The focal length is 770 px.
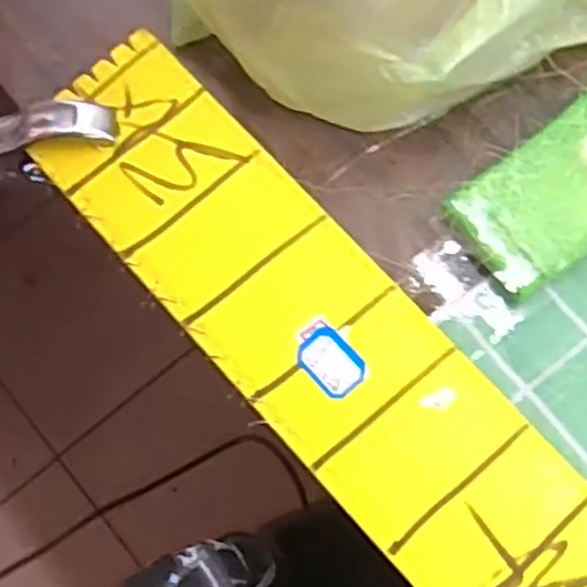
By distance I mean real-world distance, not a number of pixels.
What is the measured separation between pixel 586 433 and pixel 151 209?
21.4 centimetres

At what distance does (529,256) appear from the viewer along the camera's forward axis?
1.100ft

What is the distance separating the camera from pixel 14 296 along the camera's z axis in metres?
1.074

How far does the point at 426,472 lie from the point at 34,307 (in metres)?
0.863

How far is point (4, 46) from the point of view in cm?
40.2

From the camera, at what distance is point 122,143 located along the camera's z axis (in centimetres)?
36.3

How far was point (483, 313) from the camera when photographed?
1.103 feet

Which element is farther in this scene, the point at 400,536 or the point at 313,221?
the point at 313,221

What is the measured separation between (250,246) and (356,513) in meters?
0.124

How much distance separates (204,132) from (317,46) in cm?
6.7

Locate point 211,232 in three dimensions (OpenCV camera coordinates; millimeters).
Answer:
(-36, -26, 347)

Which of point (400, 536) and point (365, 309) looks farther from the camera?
point (365, 309)

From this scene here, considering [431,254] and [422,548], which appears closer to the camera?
[422,548]

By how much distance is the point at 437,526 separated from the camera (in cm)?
29.9

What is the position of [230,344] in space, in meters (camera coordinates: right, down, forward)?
(-0.027, 0.023, 0.329)

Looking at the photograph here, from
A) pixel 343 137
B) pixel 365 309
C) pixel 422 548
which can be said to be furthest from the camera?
pixel 343 137

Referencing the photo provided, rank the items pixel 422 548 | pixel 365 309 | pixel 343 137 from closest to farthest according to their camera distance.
pixel 422 548, pixel 365 309, pixel 343 137

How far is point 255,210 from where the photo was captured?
34.6 cm

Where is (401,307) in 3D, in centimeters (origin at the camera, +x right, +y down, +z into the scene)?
(4.6, 0.7, 32.8)

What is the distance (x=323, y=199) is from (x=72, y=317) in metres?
0.763

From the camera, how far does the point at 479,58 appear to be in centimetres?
33.4

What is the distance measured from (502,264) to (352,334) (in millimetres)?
73

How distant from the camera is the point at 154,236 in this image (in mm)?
350
